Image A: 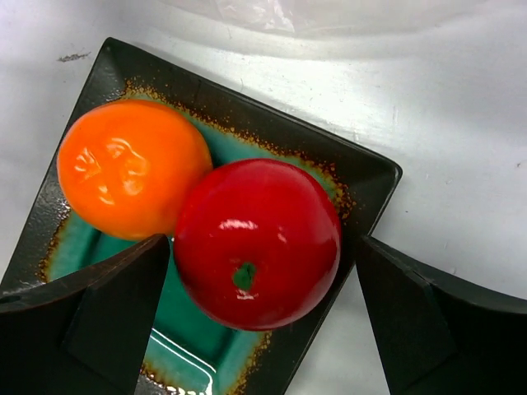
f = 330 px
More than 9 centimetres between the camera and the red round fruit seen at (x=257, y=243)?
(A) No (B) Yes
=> B
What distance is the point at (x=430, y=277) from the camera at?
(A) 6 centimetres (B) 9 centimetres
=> B
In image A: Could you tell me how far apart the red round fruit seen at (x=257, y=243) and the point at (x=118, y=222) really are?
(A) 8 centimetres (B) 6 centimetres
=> A
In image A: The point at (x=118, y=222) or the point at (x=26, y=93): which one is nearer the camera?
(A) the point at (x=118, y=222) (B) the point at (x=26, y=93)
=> A
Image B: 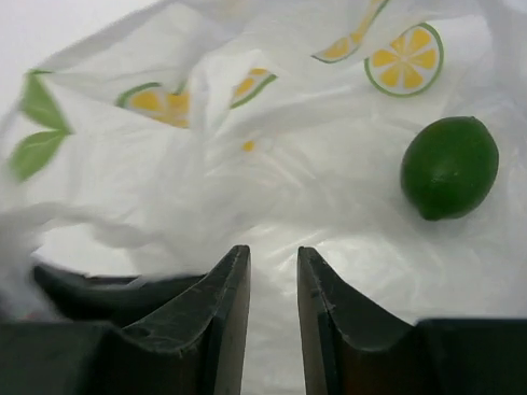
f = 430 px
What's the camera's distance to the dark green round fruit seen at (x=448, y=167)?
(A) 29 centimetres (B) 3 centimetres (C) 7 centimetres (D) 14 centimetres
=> A
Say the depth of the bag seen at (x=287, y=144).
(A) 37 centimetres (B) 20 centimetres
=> A
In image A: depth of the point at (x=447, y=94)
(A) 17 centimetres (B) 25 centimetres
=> A
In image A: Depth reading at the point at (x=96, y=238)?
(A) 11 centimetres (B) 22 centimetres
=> B
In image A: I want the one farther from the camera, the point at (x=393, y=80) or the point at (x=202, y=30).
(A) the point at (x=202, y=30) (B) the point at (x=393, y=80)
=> A
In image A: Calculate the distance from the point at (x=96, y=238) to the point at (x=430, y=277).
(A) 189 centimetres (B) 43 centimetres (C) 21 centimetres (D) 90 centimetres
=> C
